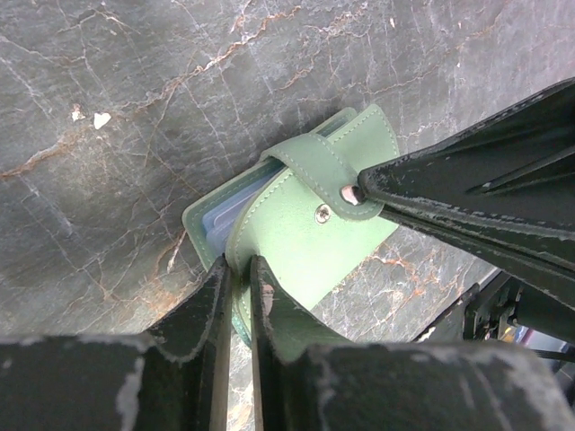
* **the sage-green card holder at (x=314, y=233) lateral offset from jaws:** Right: 3.1cm.
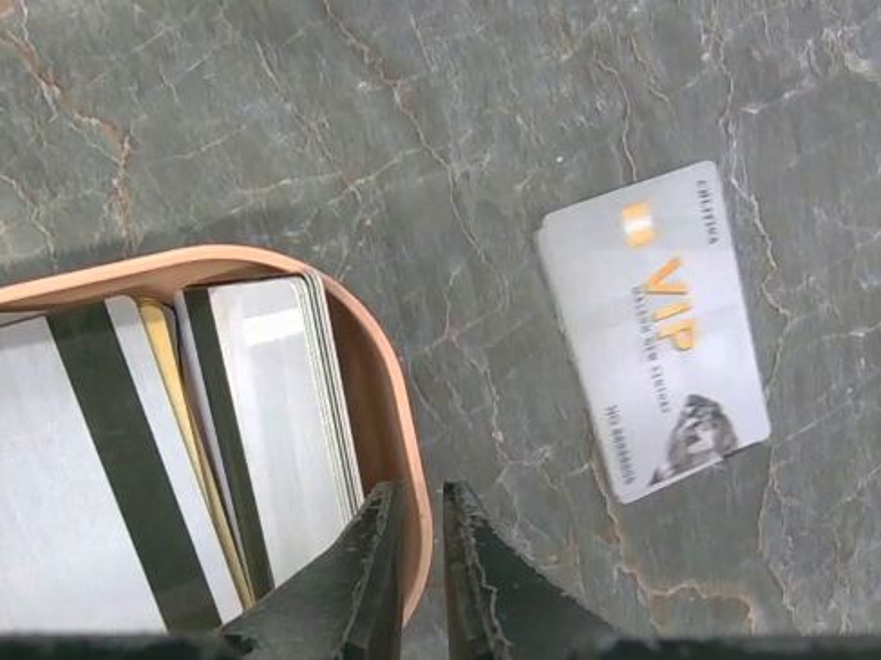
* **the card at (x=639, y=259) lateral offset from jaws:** Right: 6.0cm.
